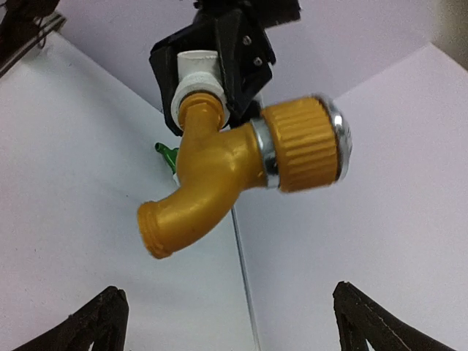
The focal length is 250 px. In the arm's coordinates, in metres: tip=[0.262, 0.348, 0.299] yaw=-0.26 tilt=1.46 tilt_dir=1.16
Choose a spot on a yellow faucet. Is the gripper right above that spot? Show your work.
Yellow faucet: pixel (295, 149)
Spot straight below the gripper: (31, 332)
Gap right in the picture ≈ -0.031 m (as if seen from straight overhead; perspective puts the point's pixel right of the landing spot)
Gap up in the picture ≈ 0.030 m
Picture right, in the arm's axes = (cos(yaw), sin(yaw)) = (cos(-0.26), sin(-0.26)) = (0.966, -0.257)
Picture up, in the arm's axes = (-sin(yaw), cos(yaw)) = (0.257, 0.966)
Move = gap right × picture right + gap up × picture up = -0.031 × (0.966, -0.257) + 0.030 × (0.257, 0.966) = (-0.022, 0.037) m
Goal = tip + move = (0.262, 0.348) + (-0.022, 0.037) = (0.240, 0.385) m
Length of the move = √((-0.022)² + 0.037²) = 0.043 m
Lined up (within 0.02 m)? 0.043 ≥ 0.02, so no
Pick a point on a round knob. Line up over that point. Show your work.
Round knob: pixel (309, 131)
Spot straight below the gripper: (31, 332)
Gap right in the picture ≈ -0.032 m (as if seen from straight overhead; perspective puts the point's pixel right of the landing spot)
Gap up in the picture ≈ 0.034 m
Picture right, in the arm's axes = (cos(yaw), sin(yaw)) = (cos(-0.26), sin(-0.26)) = (0.966, -0.257)
Picture up, in the arm's axes = (-sin(yaw), cos(yaw)) = (0.257, 0.966)
Move = gap right × picture right + gap up × picture up = -0.032 × (0.966, -0.257) + 0.034 × (0.257, 0.966) = (-0.022, 0.041) m
Goal = tip + move = (0.262, 0.348) + (-0.022, 0.041) = (0.240, 0.389) m
Length of the move = √((-0.022)² + 0.041²) = 0.047 m
Lined up to begin with (within 0.02 m)? 0.047 ≥ 0.02, so no
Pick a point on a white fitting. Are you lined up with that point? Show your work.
White fitting: pixel (199, 65)
Spot straight below the gripper: (31, 332)
Gap right in the picture ≈ -0.063 m (as if seen from straight overhead; perspective puts the point's pixel right of the landing spot)
Gap up in the picture ≈ 0.127 m
Picture right, in the arm's axes = (cos(yaw), sin(yaw)) = (cos(-0.26), sin(-0.26)) = (0.966, -0.257)
Picture up, in the arm's axes = (-sin(yaw), cos(yaw)) = (0.257, 0.966)
Move = gap right × picture right + gap up × picture up = -0.063 × (0.966, -0.257) + 0.127 × (0.257, 0.966) = (-0.028, 0.139) m
Goal = tip + move = (0.262, 0.348) + (-0.028, 0.139) = (0.234, 0.487) m
Length of the move = √((-0.028)² + 0.139²) = 0.142 m
Lined up (within 0.02 m)? 0.142 ≥ 0.02, so no
